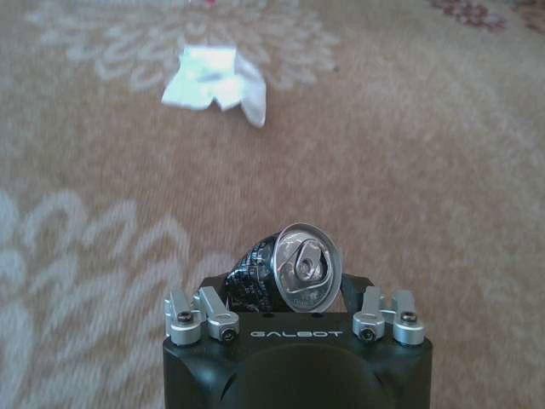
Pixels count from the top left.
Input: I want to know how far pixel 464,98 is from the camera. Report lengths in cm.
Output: 50 cm
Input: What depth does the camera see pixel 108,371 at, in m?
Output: 0.20 m
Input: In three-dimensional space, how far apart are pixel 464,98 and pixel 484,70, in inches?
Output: 6 in
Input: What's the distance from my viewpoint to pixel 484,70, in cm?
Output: 59 cm
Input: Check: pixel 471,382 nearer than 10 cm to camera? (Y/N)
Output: N
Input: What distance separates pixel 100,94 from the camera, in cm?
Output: 35 cm
